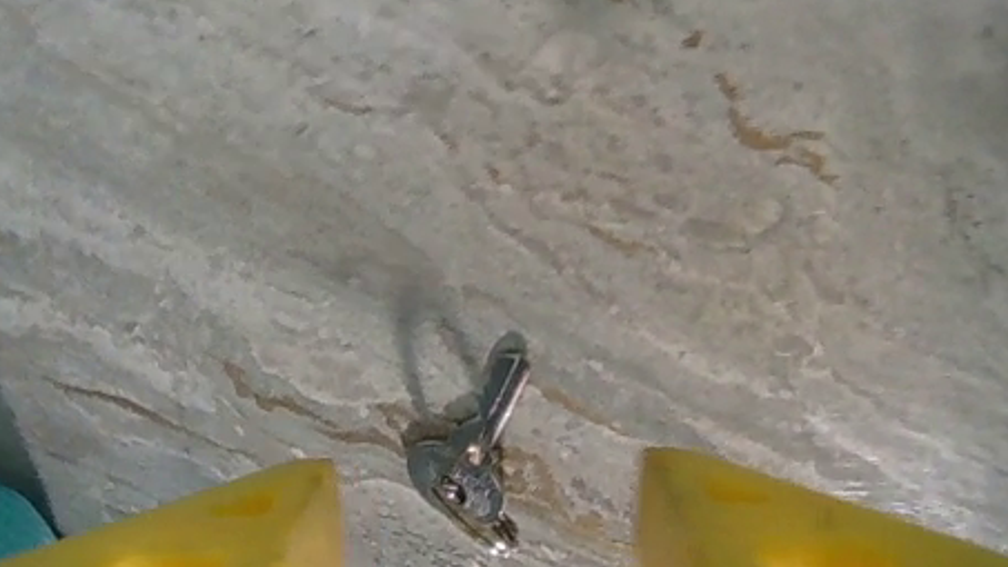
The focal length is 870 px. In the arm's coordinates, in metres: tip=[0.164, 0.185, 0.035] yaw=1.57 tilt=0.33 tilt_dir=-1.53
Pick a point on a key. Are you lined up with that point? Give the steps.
Key: pixel (479, 441)
Spot straight below the gripper: (550, 359)
Gap right in the image ≈ -0.010 m
Gap up in the image ≈ -0.017 m
Image right, in the arm's axes = (cos(yaw), sin(yaw)) = (cos(1.57), sin(1.57)) = (0.001, 1.000)
Image up, in the arm's axes = (-sin(yaw), cos(yaw)) = (-1.000, 0.001)
Move = gap right × image right + gap up × image up = -0.010 × (0.001, 1.000) + (-0.017) × (-1.000, 0.001) = (0.017, -0.010) m
New position = tip + move = (0.164, 0.185) + (0.017, -0.010) = (0.181, 0.175) m
Length of the move = √(0.017² + (-0.010)²) = 0.01972 m
Lined up (within 0.02 m)? 0.01972 < 0.02, so yes
